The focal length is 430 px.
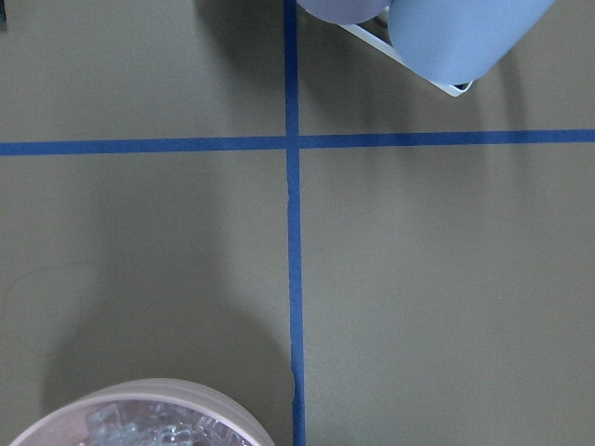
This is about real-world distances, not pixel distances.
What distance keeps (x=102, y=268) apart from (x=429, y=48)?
28.2 centimetres

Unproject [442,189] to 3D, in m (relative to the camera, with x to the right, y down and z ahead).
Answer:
(0.114, -0.026, 0.338)

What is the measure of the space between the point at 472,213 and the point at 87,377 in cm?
33.2

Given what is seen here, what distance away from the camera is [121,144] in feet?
1.09

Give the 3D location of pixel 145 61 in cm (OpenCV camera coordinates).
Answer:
(-11.7, -12.3, 32.9)

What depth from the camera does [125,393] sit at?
0.25 meters

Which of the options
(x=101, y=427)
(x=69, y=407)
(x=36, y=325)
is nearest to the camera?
(x=69, y=407)

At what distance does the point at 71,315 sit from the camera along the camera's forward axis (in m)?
0.34

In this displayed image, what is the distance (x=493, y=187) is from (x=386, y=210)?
8.6cm

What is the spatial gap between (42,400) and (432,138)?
372mm

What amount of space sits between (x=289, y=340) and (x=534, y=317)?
197 millimetres

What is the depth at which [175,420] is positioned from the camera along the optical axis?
309 mm

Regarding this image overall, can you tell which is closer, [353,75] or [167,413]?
[167,413]

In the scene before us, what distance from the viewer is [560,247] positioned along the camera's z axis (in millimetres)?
343

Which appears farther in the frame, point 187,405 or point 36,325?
point 36,325

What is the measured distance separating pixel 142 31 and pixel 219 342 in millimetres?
249

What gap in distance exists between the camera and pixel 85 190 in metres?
0.33

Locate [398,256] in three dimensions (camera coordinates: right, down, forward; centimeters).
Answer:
(7.9, 2.8, 34.1)

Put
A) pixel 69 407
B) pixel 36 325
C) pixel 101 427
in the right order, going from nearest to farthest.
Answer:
pixel 69 407 → pixel 101 427 → pixel 36 325

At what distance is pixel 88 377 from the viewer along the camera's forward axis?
0.34 metres

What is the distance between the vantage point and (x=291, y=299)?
0.34 m

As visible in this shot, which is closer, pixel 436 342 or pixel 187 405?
pixel 187 405

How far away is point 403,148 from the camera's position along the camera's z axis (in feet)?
1.10
